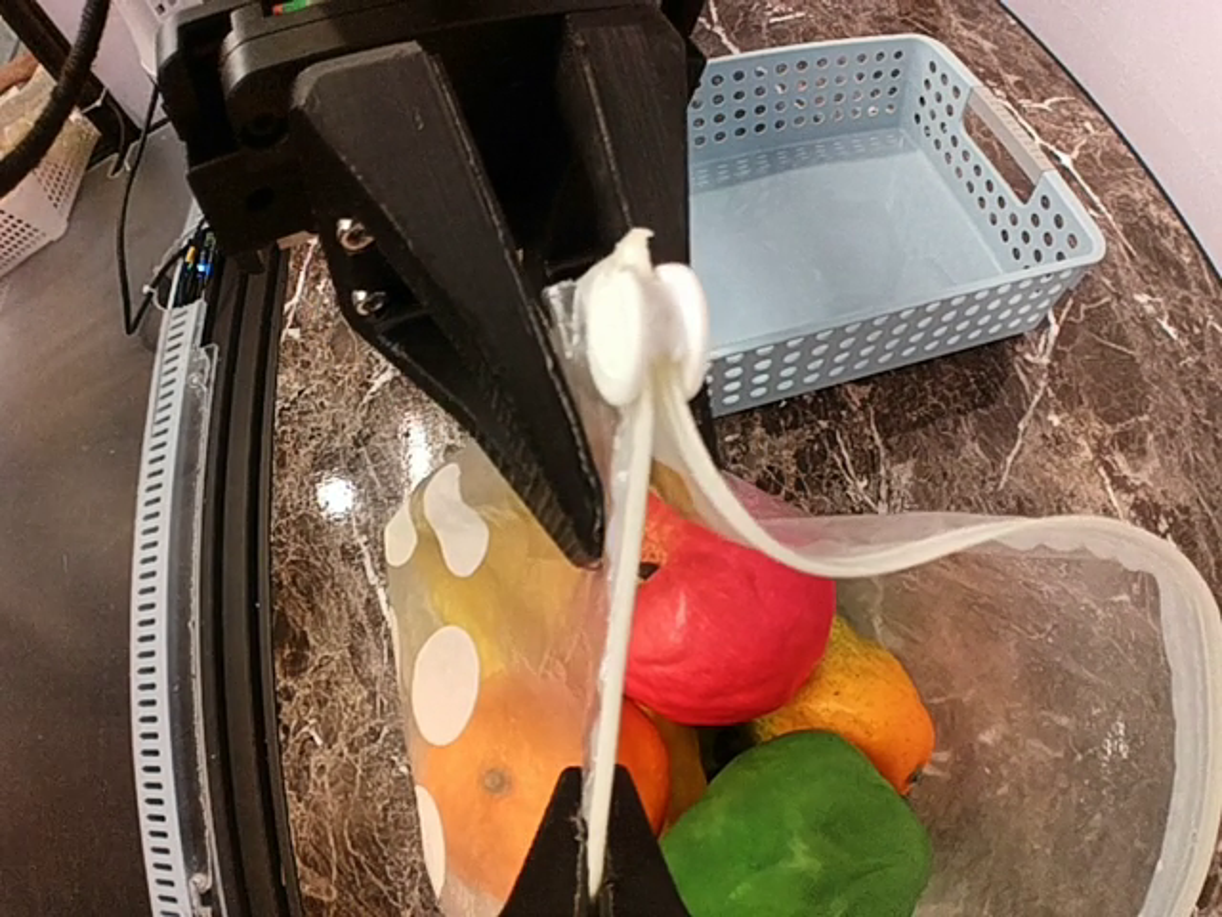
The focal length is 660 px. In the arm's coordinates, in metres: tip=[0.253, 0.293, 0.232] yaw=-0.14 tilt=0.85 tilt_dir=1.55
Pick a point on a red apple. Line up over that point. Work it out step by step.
Red apple: at (732, 625)
Where the gripper would land: (660, 741)
Error right in the picture ~ 0.027 m
Error up in the picture ~ 0.034 m
Picture right, in the arm's axes = (cos(yaw), sin(yaw)) = (cos(-0.14), sin(-0.14)) = (0.990, -0.140)
Picture up, in the arm's axes = (-sin(yaw), cos(yaw)) = (0.140, 0.990)
Move = error right * picture right + error up * picture up = 0.027 * (0.990, -0.140) + 0.034 * (0.140, 0.990) = (0.031, 0.030) m
New position = tip + move = (0.253, 0.293) + (0.031, 0.030) = (0.284, 0.323) m
Distance to move = sqrt(0.031**2 + 0.030**2) = 0.043 m
Already lined up (within 0.02 m)? 0.043 >= 0.02, so no
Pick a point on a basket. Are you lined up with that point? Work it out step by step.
Basket: at (871, 237)
Where the gripper would land: (660, 741)
Error right in the picture ~ 0.151 m
Error up in the picture ~ 0.286 m
Picture right, in the arm's axes = (cos(yaw), sin(yaw)) = (cos(-0.14), sin(-0.14)) = (0.990, -0.140)
Picture up, in the arm's axes = (-sin(yaw), cos(yaw)) = (0.140, 0.990)
Move = error right * picture right + error up * picture up = 0.151 * (0.990, -0.140) + 0.286 * (0.140, 0.990) = (0.190, 0.262) m
New position = tip + move = (0.253, 0.293) + (0.190, 0.262) = (0.443, 0.555) m
Distance to move = sqrt(0.190**2 + 0.262**2) = 0.324 m
Lined up (within 0.02 m)? 0.324 >= 0.02, so no
